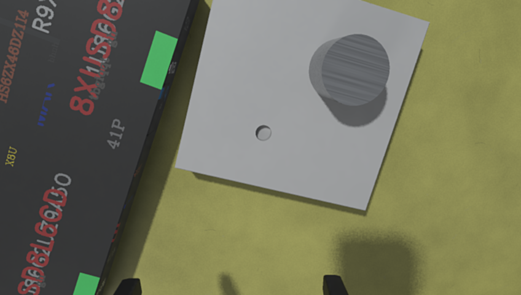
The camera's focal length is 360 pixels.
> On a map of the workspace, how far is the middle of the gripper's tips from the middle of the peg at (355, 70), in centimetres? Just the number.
10.4
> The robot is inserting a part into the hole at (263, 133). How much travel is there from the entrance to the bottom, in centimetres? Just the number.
0.4
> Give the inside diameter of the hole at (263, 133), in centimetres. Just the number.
0.9
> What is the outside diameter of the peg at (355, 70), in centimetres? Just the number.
3.4
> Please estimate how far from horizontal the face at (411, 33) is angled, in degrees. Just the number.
0
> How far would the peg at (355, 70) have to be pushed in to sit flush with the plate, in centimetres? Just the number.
2.7
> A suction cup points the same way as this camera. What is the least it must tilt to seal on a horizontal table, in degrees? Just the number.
14
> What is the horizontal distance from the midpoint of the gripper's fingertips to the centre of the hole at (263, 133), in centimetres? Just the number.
5.3
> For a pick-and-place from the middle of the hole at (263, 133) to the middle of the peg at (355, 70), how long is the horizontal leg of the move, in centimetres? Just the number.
5.4
